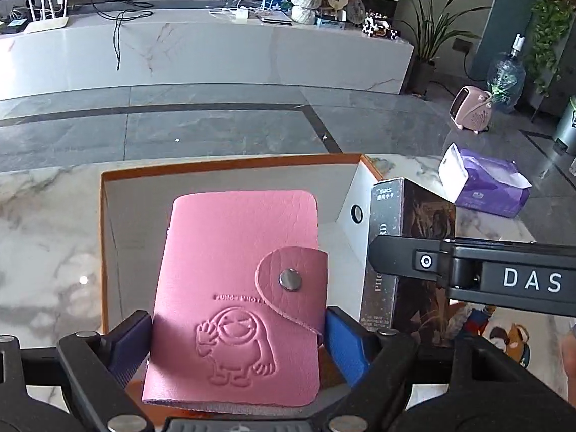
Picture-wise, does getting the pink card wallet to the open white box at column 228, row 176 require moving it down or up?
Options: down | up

up

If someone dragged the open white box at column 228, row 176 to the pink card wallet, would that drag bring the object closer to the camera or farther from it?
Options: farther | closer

closer

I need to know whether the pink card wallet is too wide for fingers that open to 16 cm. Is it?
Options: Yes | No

No

